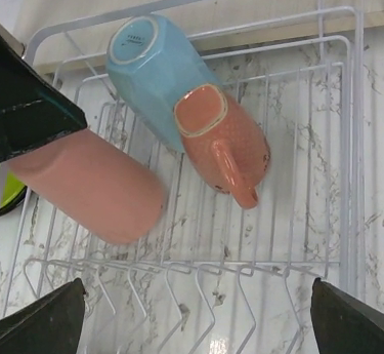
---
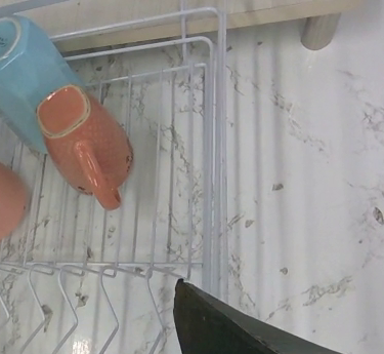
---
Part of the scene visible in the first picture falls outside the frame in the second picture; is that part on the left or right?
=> left
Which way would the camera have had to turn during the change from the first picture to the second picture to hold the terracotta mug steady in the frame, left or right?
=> left
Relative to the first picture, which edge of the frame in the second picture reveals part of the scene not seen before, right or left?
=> right
